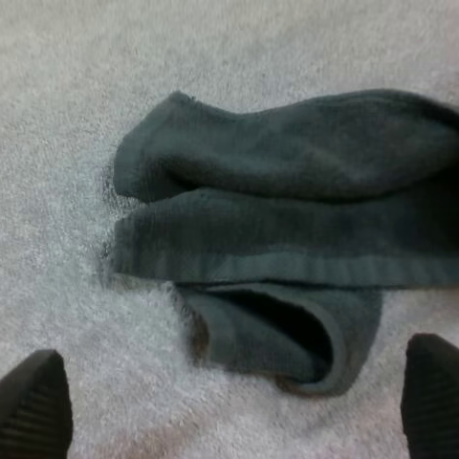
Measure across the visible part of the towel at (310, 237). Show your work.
Physical size: about 17.1 cm
Endpoints: (310, 99), (310, 393)
Size in the image = 393 - 99 = 294 px
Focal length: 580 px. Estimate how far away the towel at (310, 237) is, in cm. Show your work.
Depth = focal length * physical size / size in the image = 580 * 17.1 / 294 = 33.7 cm
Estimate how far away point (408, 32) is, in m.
0.412
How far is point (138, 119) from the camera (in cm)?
34.8
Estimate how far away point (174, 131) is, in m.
0.334
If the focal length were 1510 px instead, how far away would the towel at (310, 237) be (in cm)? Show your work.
Depth = focal length * physical size / size in the image = 1510 * 17.1 / 294 = 87.8 cm
